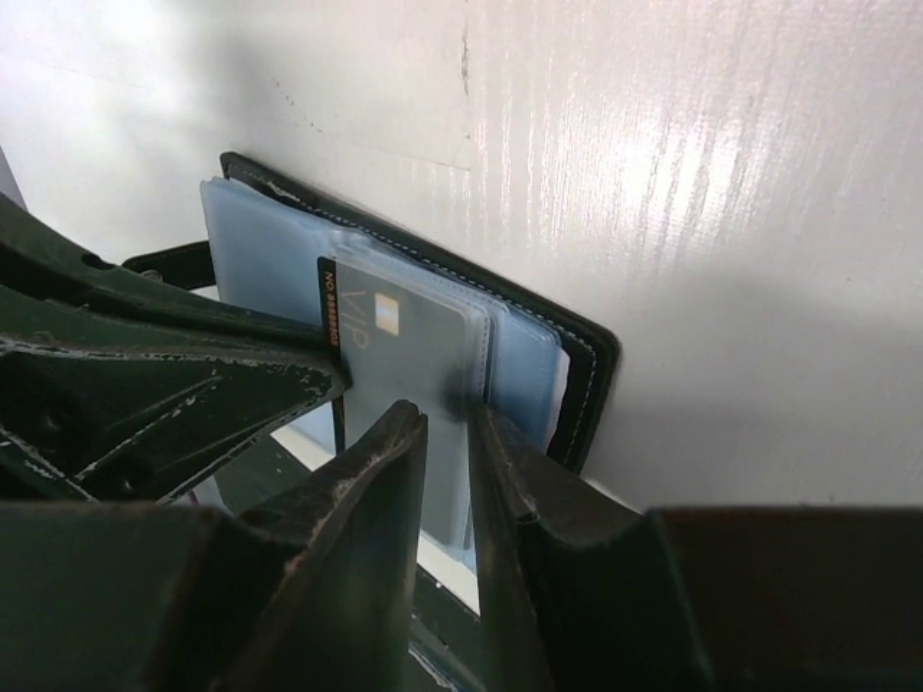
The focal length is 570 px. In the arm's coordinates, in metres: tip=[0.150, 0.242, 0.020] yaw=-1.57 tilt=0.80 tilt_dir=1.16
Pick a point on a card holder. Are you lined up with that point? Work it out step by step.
Card holder: pixel (592, 346)
Going straight down, the gripper lands at: (466, 400)
Gap right in the image ≈ 0.032 m
Gap up in the image ≈ 0.029 m
Image right, in the arm's axes = (cos(yaw), sin(yaw)) = (cos(-1.57), sin(-1.57)) = (0.001, -1.000)
Image up, in the arm's axes = (-sin(yaw), cos(yaw)) = (1.000, 0.001)
Move = gap right · image right + gap up · image up = 0.032 · (0.001, -1.000) + 0.029 · (1.000, 0.001) = (0.029, -0.032) m
Target = tip + move = (0.150, 0.242) + (0.029, -0.032) = (0.179, 0.210) m
Length of the move = √(0.029² + (-0.032)²) = 0.043 m
Lined up (within 0.02 m)? 0.043 ≥ 0.02, so no
